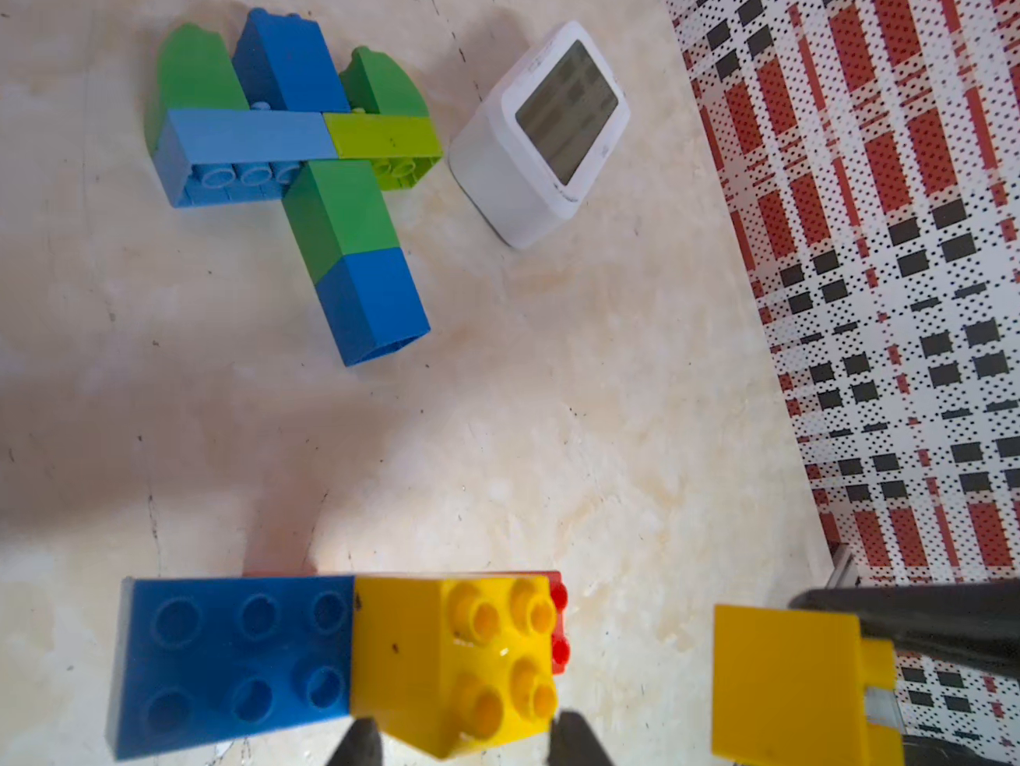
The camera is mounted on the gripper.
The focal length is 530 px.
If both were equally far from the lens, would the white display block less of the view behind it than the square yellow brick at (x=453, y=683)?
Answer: no
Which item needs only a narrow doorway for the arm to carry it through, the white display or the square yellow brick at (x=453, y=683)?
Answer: the square yellow brick
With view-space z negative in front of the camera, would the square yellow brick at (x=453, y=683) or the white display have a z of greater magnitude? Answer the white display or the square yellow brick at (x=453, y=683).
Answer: the white display
